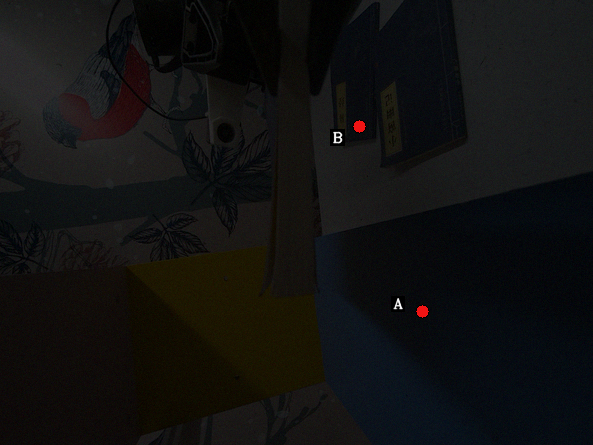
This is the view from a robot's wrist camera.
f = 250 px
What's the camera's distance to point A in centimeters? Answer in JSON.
{"answer_cm": 16}
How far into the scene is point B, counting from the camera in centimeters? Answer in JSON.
{"answer_cm": 46}
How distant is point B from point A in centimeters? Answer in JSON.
{"answer_cm": 37}
